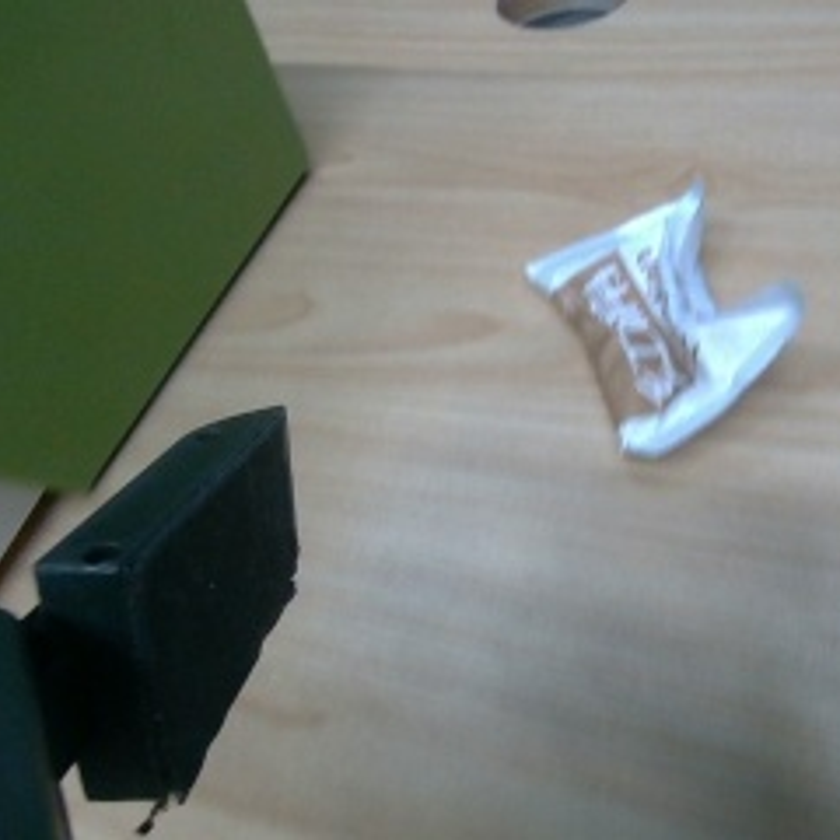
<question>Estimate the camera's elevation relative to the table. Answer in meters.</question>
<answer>0.132 m</answer>
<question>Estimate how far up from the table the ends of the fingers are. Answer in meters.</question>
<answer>0.037 m</answer>
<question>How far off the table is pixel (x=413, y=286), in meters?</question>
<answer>0.000 m</answer>
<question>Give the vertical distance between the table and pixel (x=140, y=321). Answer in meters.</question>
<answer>0.018 m</answer>
